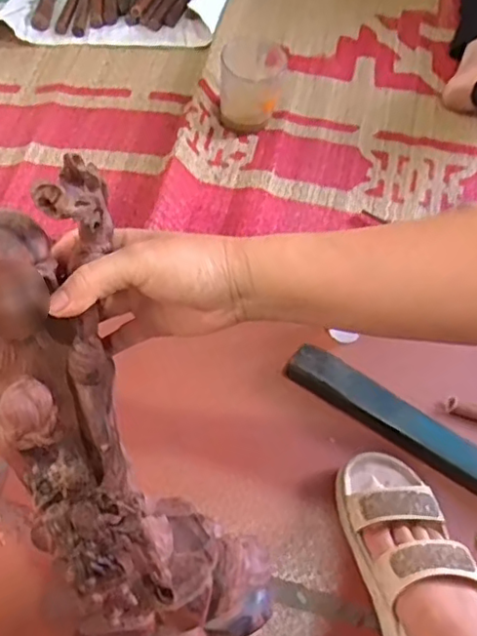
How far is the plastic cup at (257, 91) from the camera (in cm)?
84.6
